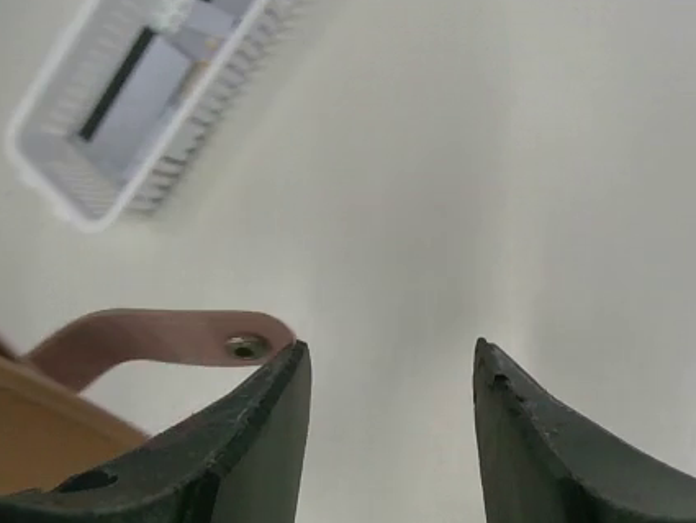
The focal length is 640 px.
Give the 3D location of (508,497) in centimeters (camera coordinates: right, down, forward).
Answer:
(2.5, 3.7, 9.9)

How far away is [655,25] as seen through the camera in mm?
318

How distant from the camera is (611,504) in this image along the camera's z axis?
0.06 metres

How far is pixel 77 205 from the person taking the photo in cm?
40.0

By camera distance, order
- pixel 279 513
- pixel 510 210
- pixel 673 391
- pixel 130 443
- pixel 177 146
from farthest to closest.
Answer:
pixel 177 146
pixel 510 210
pixel 673 391
pixel 130 443
pixel 279 513

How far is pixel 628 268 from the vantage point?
0.32 metres

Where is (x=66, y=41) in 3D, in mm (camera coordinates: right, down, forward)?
(-172, -135, 410)

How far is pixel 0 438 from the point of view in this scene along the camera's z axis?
124 mm

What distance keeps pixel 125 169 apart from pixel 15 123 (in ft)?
0.23

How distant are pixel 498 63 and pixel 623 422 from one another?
0.661ft

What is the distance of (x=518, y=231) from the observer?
13.27 inches

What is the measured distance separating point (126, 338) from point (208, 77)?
24.8 centimetres

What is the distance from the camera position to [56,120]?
0.43 meters

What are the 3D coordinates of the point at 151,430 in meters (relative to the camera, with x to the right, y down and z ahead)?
(-0.123, 0.106, 0.414)

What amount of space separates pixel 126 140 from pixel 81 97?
1.72 inches

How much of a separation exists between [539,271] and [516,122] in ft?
0.27

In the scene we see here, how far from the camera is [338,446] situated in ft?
1.20

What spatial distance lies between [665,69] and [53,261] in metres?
0.40

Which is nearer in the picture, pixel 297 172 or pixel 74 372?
pixel 74 372

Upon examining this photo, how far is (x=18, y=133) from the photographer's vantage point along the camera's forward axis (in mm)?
418

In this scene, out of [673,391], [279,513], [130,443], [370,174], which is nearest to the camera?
[279,513]

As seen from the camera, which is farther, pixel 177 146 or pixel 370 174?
pixel 177 146

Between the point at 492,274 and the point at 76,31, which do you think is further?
the point at 76,31
